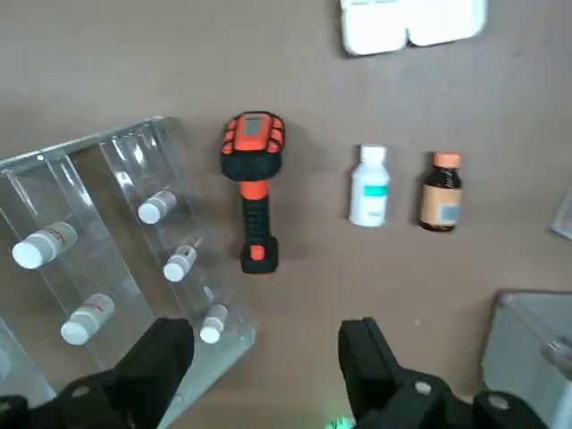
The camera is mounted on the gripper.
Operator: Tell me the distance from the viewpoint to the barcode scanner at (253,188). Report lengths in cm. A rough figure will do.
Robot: Around 40 cm.
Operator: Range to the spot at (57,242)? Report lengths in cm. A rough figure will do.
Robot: I'd estimate 38 cm.
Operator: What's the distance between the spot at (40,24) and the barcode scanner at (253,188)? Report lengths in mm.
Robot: Straight line: 327 mm.
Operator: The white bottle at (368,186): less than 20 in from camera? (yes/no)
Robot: yes
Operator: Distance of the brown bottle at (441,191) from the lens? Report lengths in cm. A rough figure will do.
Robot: About 43 cm from the camera.
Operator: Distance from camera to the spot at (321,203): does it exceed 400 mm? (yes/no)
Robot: yes
